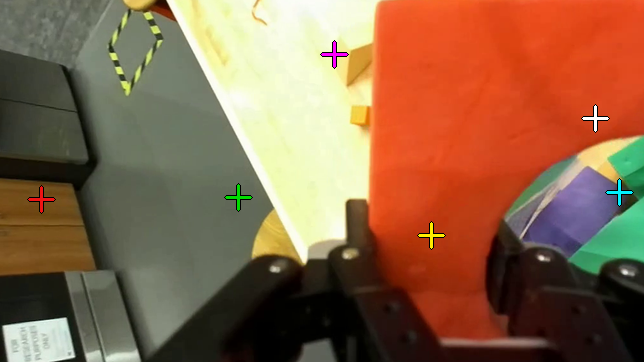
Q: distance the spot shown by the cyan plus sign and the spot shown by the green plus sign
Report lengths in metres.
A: 1.7 meters.
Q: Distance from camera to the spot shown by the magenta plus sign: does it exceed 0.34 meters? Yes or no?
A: Yes.
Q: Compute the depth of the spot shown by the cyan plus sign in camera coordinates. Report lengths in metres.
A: 0.3 meters.
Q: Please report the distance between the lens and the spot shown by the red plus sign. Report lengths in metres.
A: 2.5 meters.
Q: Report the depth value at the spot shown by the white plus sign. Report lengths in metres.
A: 0.1 meters.
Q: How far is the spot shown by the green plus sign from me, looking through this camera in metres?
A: 1.9 meters.
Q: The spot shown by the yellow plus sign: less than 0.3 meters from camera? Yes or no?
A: Yes.
